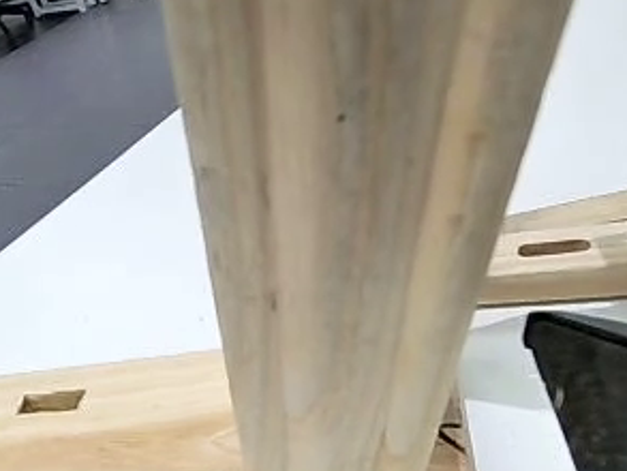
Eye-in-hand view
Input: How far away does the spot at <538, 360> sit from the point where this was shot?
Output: 91mm, roughly.
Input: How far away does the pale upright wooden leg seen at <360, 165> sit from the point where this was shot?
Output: 77mm, roughly.
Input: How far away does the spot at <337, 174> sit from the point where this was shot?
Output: 78mm, roughly.
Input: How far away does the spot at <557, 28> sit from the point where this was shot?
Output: 73mm, roughly.
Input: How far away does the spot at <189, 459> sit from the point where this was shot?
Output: 222mm, roughly.
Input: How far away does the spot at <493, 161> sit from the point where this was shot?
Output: 81mm, roughly.
